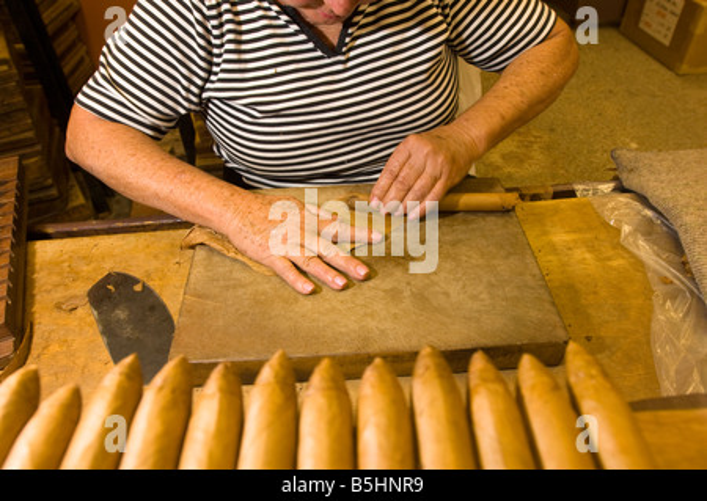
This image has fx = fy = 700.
The image puts the brown cutting mat at a depth of 71.6 centimetres.
The estimate for the length of the brown cutting mat is 38.0 centimetres.
